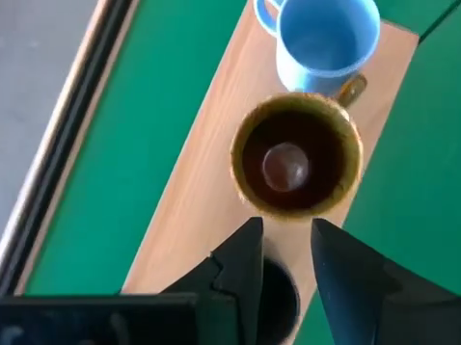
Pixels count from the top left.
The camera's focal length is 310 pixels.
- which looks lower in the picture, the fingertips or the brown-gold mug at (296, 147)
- the fingertips
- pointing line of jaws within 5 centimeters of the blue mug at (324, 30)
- no
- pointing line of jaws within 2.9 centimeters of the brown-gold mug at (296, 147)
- no
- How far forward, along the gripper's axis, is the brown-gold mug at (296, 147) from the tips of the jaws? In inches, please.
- roughly 9.2 inches
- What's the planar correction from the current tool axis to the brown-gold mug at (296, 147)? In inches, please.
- right 1.2 inches / down 1.2 inches
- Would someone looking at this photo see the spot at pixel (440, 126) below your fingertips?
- no
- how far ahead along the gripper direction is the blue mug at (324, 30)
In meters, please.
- roughly 0.259 meters
